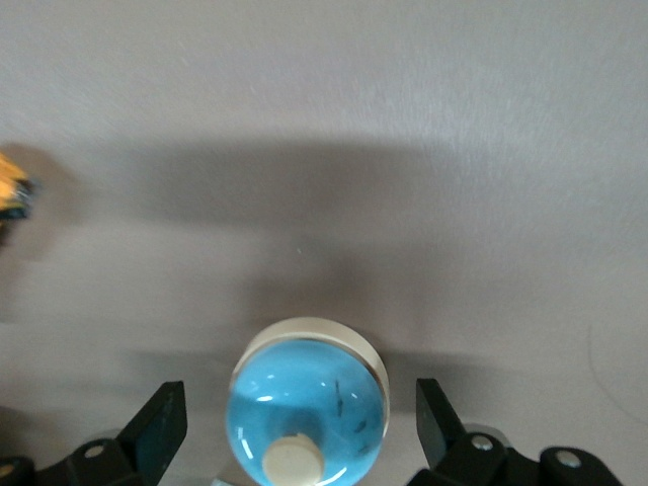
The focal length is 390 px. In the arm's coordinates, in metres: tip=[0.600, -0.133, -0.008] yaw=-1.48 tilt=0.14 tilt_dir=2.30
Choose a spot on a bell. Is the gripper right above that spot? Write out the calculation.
Bell: pixel (309, 400)
Where the gripper would land: (300, 387)
Offset right in the image ≈ 0.009 m
Offset up in the image ≈ 0.015 m, ignoring height (the point only appears below the landing spot because of the viewpoint)
Image right, in the arm's axes = (cos(yaw), sin(yaw)) = (cos(-1.48), sin(-1.48)) = (0.091, -0.996)
Image up, in the arm's axes = (-sin(yaw), cos(yaw)) = (0.996, 0.091)
Move = offset right * image right + offset up * image up = 0.009 * (0.091, -0.996) + 0.015 * (0.996, 0.091) = (0.016, -0.008) m
Target = tip + move = (0.600, -0.133) + (0.016, -0.008) = (0.616, -0.141) m
Length of the move = sqrt(0.016^2 + (-0.008)^2) = 0.018 m
Lined up (within 0.02 m)? 0.018 < 0.02, so yes
